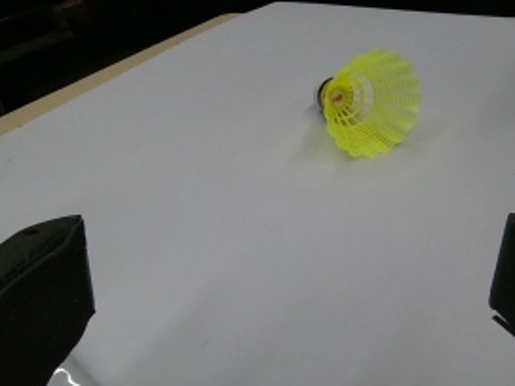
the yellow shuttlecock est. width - 0.063 metres
